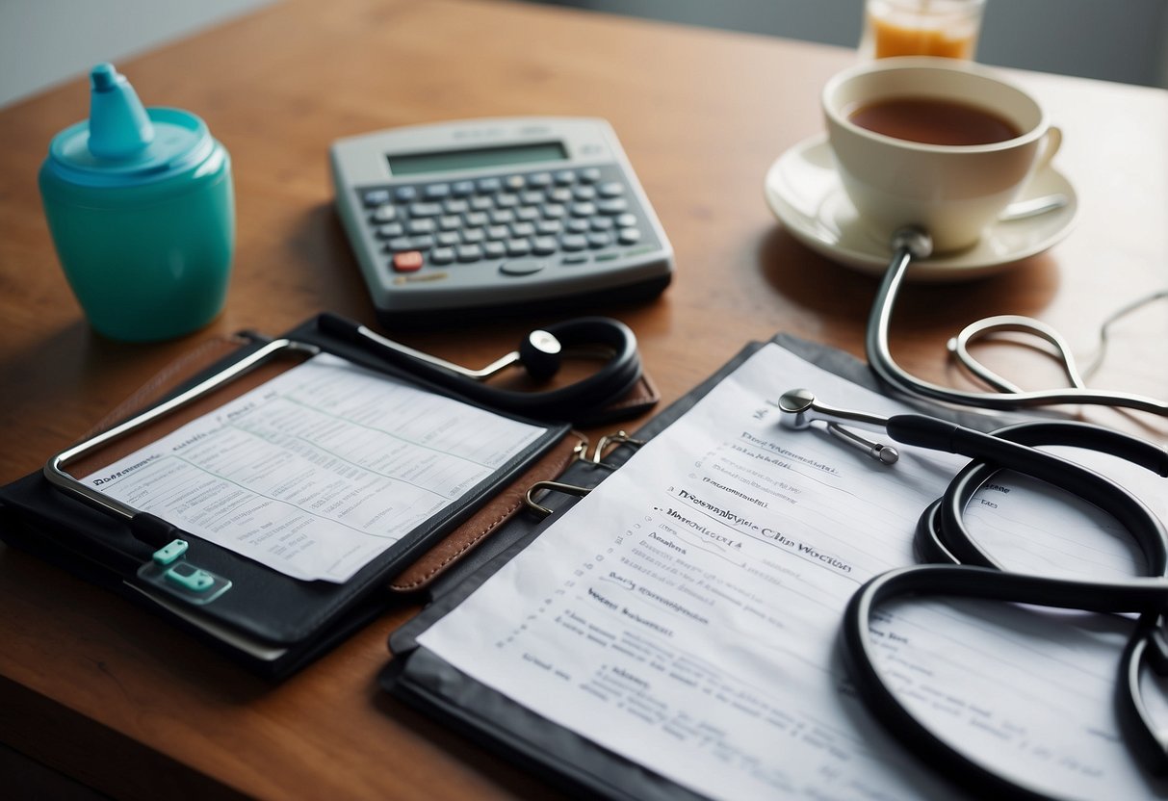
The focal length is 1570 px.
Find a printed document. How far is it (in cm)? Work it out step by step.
Pixel: (319, 467)
Edge pixels: (91, 484), (543, 428)
Size in the image = √((543 - 91)² + (484 - 428)²) = 455 px
Real size ≈ 18.1 cm
Distance from the camera = focal length × real size / size in the image = 1570 × 18.1 / 455 = 62.5 cm
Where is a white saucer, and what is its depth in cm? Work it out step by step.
Pixel: (864, 251)
Edge pixels: (767, 200), (1059, 240)
Size in the image = √((1059 - 767)² + (240 - 200)²) = 295 px
Real size ≈ 14.6 cm
Distance from the camera = focal length × real size / size in the image = 1570 × 14.6 / 295 = 77.7 cm
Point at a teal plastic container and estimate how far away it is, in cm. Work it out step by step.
Pixel: (141, 214)
Edge pixels: (108, 64), (168, 338)
Size in the image = √((168 - 108)² + (338 - 64)²) = 280 px
Real size ≈ 12.2 cm
Distance from the camera = focal length × real size / size in the image = 1570 × 12.2 / 280 = 68.4 cm
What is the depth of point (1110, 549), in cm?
57.9
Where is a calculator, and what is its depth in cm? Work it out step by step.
Pixel: (498, 218)
Edge pixels: (336, 206), (663, 231)
Size in the image = √((663 - 336)² + (231 - 206)²) = 328 px
Real size ≈ 15.9 cm
Distance from the camera = focal length × real size / size in the image = 1570 × 15.9 / 328 = 76.1 cm
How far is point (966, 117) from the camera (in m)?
0.773
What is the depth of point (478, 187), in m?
0.787
